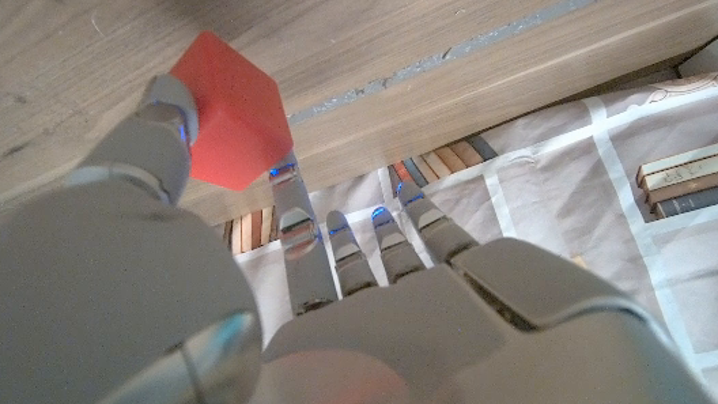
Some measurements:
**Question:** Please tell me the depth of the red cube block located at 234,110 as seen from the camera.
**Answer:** The range from the camera to the red cube block located at 234,110 is 11.9 cm.

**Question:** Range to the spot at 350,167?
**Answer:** The z-distance from the camera to the spot at 350,167 is 50.1 cm.

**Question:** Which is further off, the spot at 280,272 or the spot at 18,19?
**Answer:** In this photo, of the spot at 280,272 and the spot at 18,19, the more distant one is the spot at 280,272.

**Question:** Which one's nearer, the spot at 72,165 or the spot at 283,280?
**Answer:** Comparing how far the spot at 72,165 and the spot at 283,280 are from the camera, the nearer is the spot at 72,165.

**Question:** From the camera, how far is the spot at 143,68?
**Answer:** The distance between the lens and the spot at 143,68 is 20.0 cm.

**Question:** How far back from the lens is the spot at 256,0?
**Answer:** In this image, the depth of the spot at 256,0 is roughly 17.7 cm.

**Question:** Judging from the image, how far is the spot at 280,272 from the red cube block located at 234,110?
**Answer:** The distance separating the spot at 280,272 and the red cube block located at 234,110 is roughly 49.7 cm.

